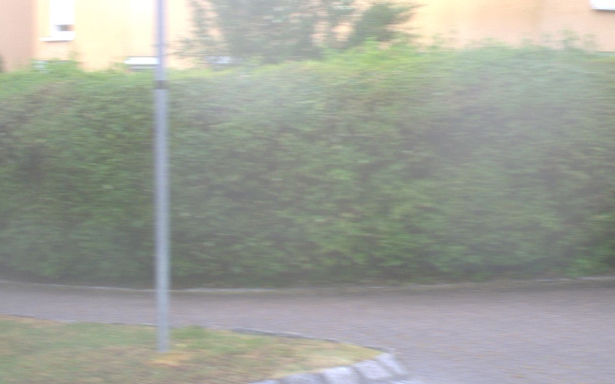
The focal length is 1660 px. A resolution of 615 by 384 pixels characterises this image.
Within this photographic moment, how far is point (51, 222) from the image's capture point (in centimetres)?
1835

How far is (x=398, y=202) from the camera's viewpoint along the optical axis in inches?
607

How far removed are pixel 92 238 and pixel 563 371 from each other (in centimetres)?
860

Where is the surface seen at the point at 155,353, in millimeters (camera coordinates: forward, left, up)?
(9824, 894, -947)

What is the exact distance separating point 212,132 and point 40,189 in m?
3.06

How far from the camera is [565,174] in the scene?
48.7ft

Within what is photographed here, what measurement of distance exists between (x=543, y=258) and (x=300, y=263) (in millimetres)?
2404

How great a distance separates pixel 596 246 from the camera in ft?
50.2

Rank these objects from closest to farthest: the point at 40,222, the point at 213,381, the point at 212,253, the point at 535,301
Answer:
the point at 213,381 → the point at 535,301 → the point at 212,253 → the point at 40,222

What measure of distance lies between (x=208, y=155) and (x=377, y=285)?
2.15 meters

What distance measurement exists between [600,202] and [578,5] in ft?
22.3

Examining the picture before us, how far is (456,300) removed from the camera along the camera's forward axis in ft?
46.9

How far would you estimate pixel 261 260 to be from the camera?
1626 centimetres

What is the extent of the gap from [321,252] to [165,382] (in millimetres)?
7001

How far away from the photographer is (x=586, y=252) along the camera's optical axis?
50.6 feet

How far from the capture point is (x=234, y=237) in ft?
53.5

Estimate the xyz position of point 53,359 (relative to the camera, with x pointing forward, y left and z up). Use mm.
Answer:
(10060, 1536, -1000)

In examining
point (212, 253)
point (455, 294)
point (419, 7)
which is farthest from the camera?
point (419, 7)

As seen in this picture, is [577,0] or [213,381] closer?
[213,381]

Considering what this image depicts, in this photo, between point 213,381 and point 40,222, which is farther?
point 40,222

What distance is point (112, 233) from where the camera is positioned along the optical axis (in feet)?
57.4

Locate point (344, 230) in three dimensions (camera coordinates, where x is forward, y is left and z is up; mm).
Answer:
(15512, -343, -358)

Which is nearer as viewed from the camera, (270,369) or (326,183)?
(270,369)
